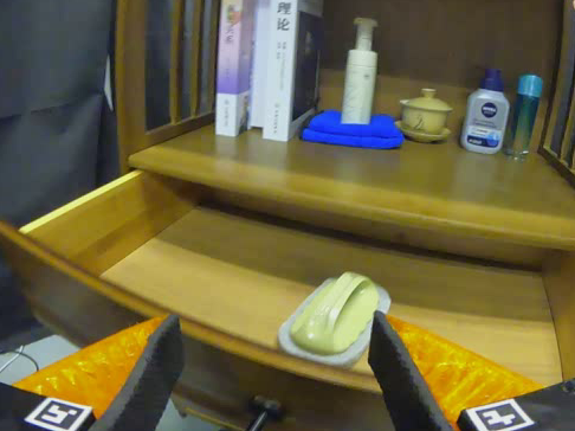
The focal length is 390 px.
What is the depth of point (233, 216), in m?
0.518
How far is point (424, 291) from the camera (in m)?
0.375
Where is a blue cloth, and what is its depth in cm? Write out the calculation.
Location: (379, 134)
Endpoints: (308, 125), (402, 134)
Size in the image = sqrt((402 - 308)^2 + (134 - 125)^2) = 94 px
Actual size ≈ 12.5 cm
Distance = focal length * actual size / size in the image = 390 * 12.5 / 94 = 51.9 cm
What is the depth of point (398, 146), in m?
0.516
